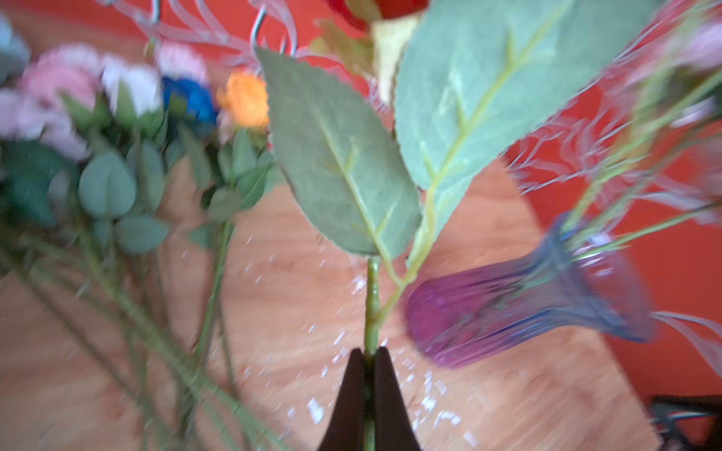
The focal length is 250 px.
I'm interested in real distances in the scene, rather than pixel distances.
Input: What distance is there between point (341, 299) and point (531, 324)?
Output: 8.1 in
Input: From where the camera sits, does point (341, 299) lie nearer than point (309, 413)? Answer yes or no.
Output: No
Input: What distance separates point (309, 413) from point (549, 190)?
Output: 30.3 in
